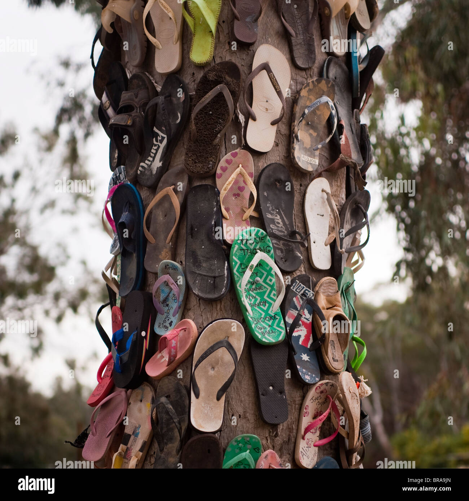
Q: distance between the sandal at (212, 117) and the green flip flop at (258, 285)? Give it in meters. 0.412 m.
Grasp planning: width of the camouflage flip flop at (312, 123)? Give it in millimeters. 109 mm.
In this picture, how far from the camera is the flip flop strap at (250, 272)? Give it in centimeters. 175.7 cm.
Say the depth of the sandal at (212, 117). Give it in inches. 71.7 in.
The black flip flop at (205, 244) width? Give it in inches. 3.3 in.
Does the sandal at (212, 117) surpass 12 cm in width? No.
